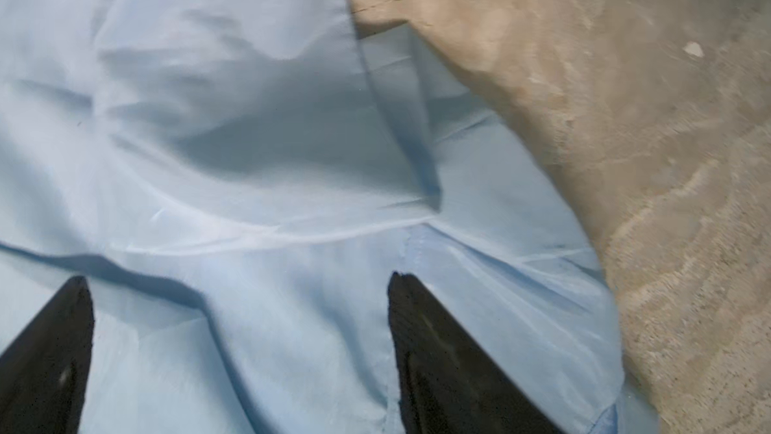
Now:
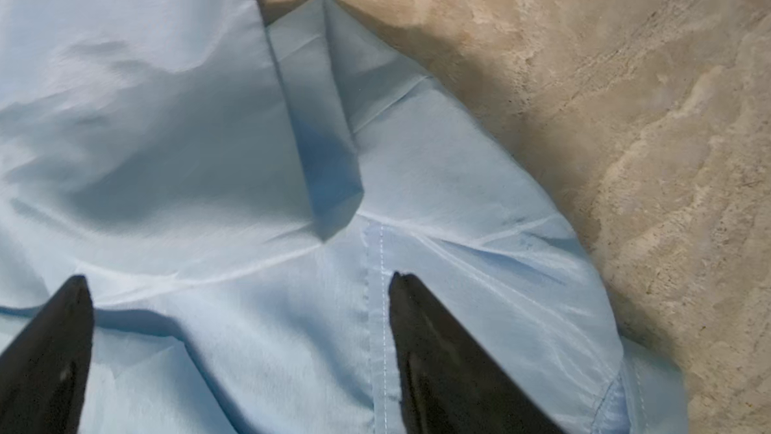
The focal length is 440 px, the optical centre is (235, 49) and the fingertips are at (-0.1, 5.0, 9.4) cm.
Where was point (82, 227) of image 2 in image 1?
[188, 168]
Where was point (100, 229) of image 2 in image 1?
[208, 174]
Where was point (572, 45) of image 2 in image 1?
[606, 118]
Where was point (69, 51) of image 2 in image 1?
[186, 14]
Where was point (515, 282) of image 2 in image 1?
[539, 303]
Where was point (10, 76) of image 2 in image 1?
[131, 22]
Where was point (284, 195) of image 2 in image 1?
[384, 177]
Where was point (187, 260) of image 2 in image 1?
[292, 215]
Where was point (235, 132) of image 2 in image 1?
[335, 118]
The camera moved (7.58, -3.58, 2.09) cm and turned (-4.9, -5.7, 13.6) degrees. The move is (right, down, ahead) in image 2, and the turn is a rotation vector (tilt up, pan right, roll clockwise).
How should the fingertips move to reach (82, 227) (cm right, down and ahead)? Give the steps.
Same point in image 1: (188, 168)
Lens distortion: small
Without the rotation = (188, 168) rotated by (4.9, 5.7, -13.6) degrees = (256, 131)
Parallax in x = 256 − 82 = 174 px
Pixels from centre = 256 − 235 = 21 px
Depth = (focal length × move right − pixels from centre × move ahead) / parallax = (440 × 7.58 − 21 × 2.09) / 174 = (3335.2 − 43.89) / 174 = 3291.31 / 174 = 18.9 cm
Right of the camera ≈ -6.7 cm
Down from the camera ≈ 7.2 cm
From the fingertips = (right, down, depth) − fingertips = (-6.7, 7.2, 18.9) − (-0.1, 5.0, 9.4) = (-6.6, 2.2, 9.5) cm
If I closed now, would that point be between the fingertips? no
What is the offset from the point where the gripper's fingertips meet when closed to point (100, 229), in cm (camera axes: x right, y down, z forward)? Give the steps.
Same point in image 1: (208, 174)
Lens distortion: small
Without the rotation = (208, 174) rotated by (4.9, 5.7, -13.6) degrees = (277, 132)
Parallax in x = 277 − 100 = 177 px
Pixels from centre = 277 − 235 = 42 px
Depth = (focal length × move right − pixels from centre × move ahead) / parallax = (440 × 7.58 − 42 × 2.09) / 177 = (3335.2 − 87.78) / 177 = 3247.42 / 177 = 18.3 cm
Right of the camera ≈ -5.7 cm
Down from the camera ≈ 7.1 cm
From the fingertips = (right, down, depth) − fingertips = (-5.7, 7.1, 18.3) − (-0.1, 5.0, 9.4) = (-5.6, 2.1, 8.9) cm
If I closed now, would that point be between the fingertips? no
